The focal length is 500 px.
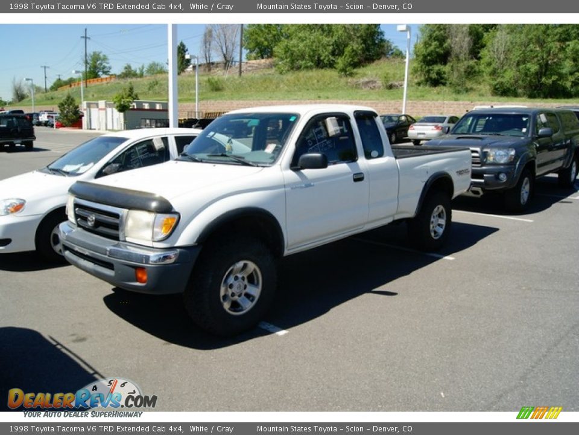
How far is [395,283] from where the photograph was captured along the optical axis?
5.82 m

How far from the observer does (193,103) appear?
56.0 m

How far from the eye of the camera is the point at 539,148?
399 inches

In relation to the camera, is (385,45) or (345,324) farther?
(385,45)

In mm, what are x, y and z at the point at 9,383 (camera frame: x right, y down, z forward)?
(-2031, 1200, 3646)

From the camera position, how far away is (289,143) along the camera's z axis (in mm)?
4930

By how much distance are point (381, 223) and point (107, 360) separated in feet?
11.2

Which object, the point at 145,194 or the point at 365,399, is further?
the point at 145,194

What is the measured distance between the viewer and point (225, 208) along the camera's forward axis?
4.21 metres

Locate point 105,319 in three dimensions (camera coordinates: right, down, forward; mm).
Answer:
(-1757, 969, 4797)

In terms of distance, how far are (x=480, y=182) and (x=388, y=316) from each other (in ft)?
17.7

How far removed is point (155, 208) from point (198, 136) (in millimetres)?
2008

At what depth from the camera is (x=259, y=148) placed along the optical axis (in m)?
5.06

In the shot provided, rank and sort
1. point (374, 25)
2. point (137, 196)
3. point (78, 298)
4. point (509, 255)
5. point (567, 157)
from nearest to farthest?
1. point (137, 196)
2. point (78, 298)
3. point (509, 255)
4. point (567, 157)
5. point (374, 25)

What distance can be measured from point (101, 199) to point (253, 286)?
4.99 feet

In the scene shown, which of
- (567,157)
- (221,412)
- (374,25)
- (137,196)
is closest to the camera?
(221,412)

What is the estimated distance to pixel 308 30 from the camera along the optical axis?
7231 cm

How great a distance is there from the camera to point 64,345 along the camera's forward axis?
4.24 m

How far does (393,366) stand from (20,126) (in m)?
23.9

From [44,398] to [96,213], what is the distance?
159 centimetres

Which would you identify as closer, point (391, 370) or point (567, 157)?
point (391, 370)

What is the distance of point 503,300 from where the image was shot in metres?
5.30

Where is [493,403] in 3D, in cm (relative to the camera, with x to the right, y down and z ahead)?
(138, 126, 342)
